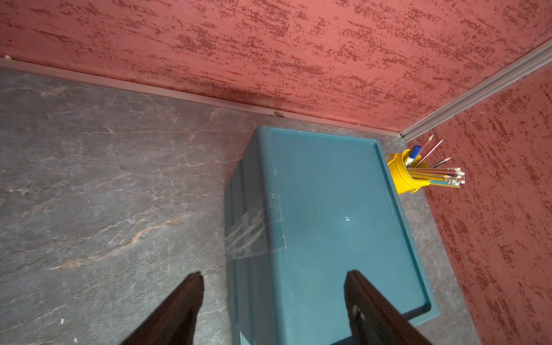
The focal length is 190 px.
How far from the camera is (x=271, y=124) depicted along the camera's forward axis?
20.02 inches

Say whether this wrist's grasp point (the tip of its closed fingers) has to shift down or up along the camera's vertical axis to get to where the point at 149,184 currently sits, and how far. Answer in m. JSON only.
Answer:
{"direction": "up", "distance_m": 0.028}

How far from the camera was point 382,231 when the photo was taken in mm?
223

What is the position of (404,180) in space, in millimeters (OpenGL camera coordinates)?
(323, -23, -476)

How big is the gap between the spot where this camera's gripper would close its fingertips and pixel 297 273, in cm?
8.2

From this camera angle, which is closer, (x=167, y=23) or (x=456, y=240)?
(x=167, y=23)

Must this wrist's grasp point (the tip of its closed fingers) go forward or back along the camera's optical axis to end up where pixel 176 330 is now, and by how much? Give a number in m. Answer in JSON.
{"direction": "back", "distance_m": 0.024}

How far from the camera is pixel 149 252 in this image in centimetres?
31.4

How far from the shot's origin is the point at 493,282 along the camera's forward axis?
540 mm

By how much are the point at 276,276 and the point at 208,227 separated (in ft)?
0.777

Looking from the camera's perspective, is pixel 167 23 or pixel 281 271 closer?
pixel 281 271

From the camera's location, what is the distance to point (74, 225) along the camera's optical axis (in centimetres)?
29.1

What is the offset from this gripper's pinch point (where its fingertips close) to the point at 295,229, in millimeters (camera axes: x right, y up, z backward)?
(20, -1, -87)

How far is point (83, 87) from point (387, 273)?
1.856ft

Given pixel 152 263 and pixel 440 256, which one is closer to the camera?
pixel 152 263

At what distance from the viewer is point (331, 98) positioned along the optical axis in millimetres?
546

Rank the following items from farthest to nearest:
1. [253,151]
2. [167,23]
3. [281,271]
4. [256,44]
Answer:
[256,44] > [167,23] > [253,151] > [281,271]

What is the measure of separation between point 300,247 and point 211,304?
0.237 metres

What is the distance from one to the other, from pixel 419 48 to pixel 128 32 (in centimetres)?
58.7

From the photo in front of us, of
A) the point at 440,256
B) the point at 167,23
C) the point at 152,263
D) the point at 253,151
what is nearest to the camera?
the point at 253,151

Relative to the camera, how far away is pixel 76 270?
0.275 m

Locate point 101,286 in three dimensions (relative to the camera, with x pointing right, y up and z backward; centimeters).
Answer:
(-24.8, -15.5, -27.9)

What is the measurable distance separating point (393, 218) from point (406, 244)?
31mm

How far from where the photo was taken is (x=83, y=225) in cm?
29.5

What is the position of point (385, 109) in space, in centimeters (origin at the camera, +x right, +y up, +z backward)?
(35.9, 18.6, -62.1)

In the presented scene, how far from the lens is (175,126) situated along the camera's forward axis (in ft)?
1.336

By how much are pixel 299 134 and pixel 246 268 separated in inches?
6.26
